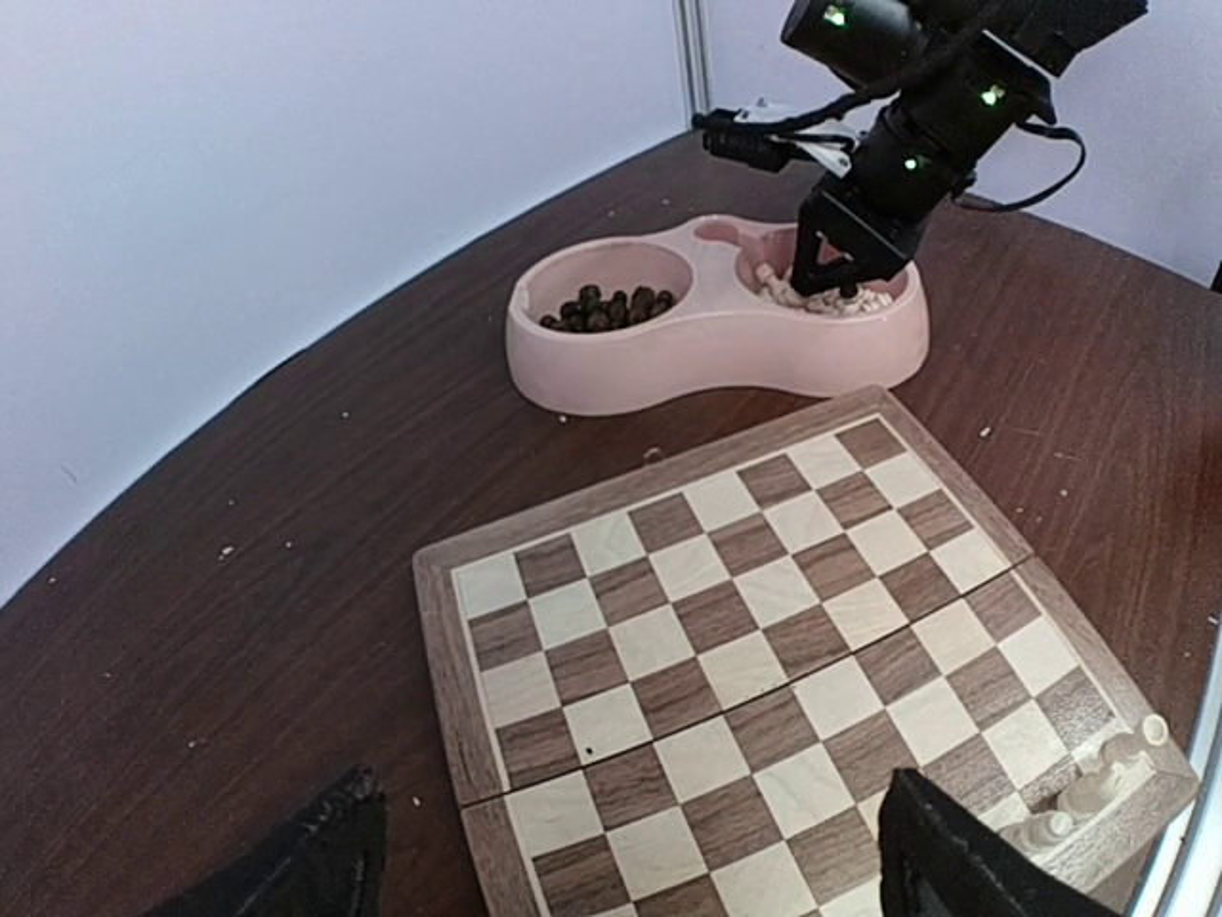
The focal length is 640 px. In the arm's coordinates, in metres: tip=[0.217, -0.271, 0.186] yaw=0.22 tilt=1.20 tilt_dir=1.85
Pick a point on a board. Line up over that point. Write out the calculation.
Board: pixel (694, 658)
Where the gripper would land: (696, 912)
Gap right in the image ≈ 0.004 m
Gap up in the image ≈ 0.105 m
Image right, in the arm's axes = (cos(yaw), sin(yaw)) = (cos(0.22), sin(0.22)) = (0.976, 0.218)
Image up, in the arm's axes = (-sin(yaw), cos(yaw)) = (-0.218, 0.976)
Move = gap right × image right + gap up × image up = 0.004 × (0.976, 0.218) + 0.105 × (-0.218, 0.976) = (-0.019, 0.103) m
New position = tip + move = (0.217, -0.271) + (-0.019, 0.103) = (0.198, -0.168) m
Length of the move = √((-0.019)² + 0.103²) = 0.105 m
Already lined up (within 0.02 m)? 0.105 ≥ 0.02, so no
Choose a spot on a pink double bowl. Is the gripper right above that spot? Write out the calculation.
Pink double bowl: pixel (722, 339)
Where the gripper would land: (696, 912)
Gap right in the image ≈ 0.035 m
Gap up in the image ≈ 0.313 m
Image right, in the arm's axes = (cos(yaw), sin(yaw)) = (cos(0.22), sin(0.22)) = (0.976, 0.218)
Image up, in the arm's axes = (-sin(yaw), cos(yaw)) = (-0.218, 0.976)
Move = gap right × image right + gap up × image up = 0.035 × (0.976, 0.218) + 0.313 × (-0.218, 0.976) = (-0.034, 0.313) m
New position = tip + move = (0.217, -0.271) + (-0.034, 0.313) = (0.183, 0.042) m
Length of the move = √((-0.034)² + 0.313²) = 0.315 m
Lined up (within 0.02 m)? 0.315 ≥ 0.02, so no
